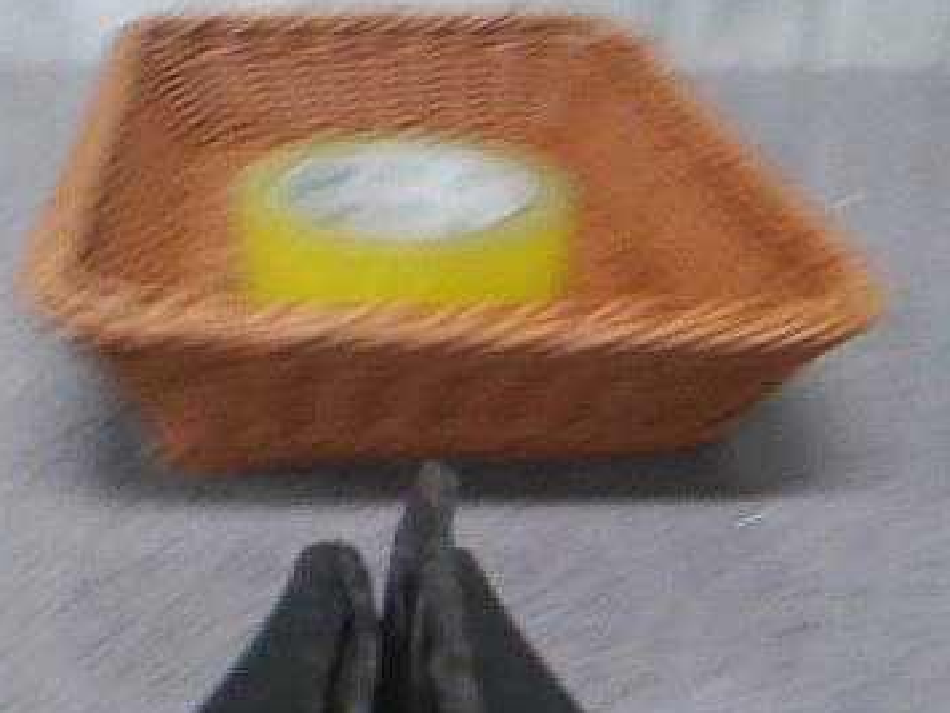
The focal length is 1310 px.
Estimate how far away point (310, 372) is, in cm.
34.8
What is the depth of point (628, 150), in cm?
54.9
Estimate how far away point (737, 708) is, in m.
0.31
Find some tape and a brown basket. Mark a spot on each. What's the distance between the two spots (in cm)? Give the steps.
Tape: at (412, 239), depth ≈ 38.8 cm
Brown basket: at (713, 287), depth ≈ 44.7 cm
Offset in the image plane ≈ 10.4 cm
Depth offset = 44.7 - 38.8 = 5.9 cm
Straight-line distance = √(offset in the image plane² + depth offset²) = √(10.4² + 5.9²) = 12.0 cm
